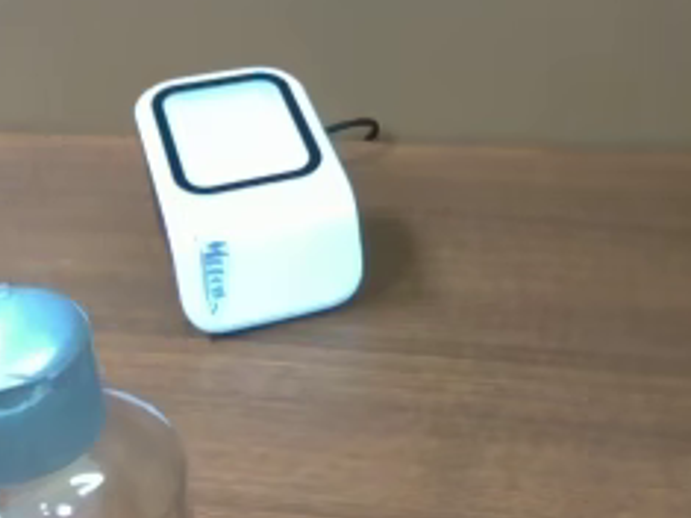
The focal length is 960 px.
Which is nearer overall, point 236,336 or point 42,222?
point 236,336

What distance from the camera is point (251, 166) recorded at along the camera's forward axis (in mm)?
464

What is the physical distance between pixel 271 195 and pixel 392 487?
15.2cm

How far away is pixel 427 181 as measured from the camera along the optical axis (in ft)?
1.928

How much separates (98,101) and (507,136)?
28.5cm

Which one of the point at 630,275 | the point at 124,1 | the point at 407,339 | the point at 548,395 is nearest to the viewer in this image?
the point at 548,395

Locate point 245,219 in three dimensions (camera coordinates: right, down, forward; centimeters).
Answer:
(-4.5, -1.9, 44.4)

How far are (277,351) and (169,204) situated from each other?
0.084 m

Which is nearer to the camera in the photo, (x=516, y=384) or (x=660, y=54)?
(x=516, y=384)

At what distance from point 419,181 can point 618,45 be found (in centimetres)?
15.0

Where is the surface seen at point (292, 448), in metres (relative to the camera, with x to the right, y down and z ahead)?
(-0.020, 0.075, 0.389)

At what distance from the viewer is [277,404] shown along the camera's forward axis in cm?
41.4

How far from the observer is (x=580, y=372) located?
41.9cm

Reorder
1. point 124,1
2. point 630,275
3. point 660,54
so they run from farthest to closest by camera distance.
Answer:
point 124,1
point 660,54
point 630,275

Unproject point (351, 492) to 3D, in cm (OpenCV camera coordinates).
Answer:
(0.3, 8.6, 36.6)

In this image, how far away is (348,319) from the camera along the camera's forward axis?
0.468 metres

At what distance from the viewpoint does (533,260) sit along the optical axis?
0.501 metres

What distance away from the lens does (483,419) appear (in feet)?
1.303

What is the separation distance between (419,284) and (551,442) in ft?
0.428

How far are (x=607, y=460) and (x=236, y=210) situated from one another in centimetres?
19.5

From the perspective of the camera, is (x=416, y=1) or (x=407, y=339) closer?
(x=407, y=339)

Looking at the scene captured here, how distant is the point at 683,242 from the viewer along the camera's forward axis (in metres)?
0.505

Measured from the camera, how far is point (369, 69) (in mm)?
615
